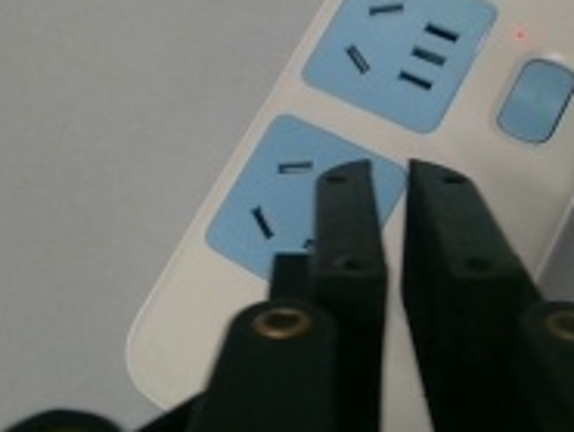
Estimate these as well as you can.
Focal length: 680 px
How far is the spot at [57, 144] beyond the spot at [383, 184] as seen from the camera? Use a full sentence.
From the camera, the spot at [57, 144] is more distant than the spot at [383, 184] by 6.6 centimeters.
Looking at this photo, is the spot at [72, 334] or the power strip at pixel [470, 26] farther from where the picture was taken? Use a full sentence.
Of the spot at [72, 334] and the power strip at pixel [470, 26], the one with the larger depth is the spot at [72, 334].
Which has the larger distance to the camera, the spot at [249, 147] or the spot at [69, 169]? Use a full sentence.
Of the spot at [249, 147] and the spot at [69, 169], the one farther from the camera is the spot at [69, 169].
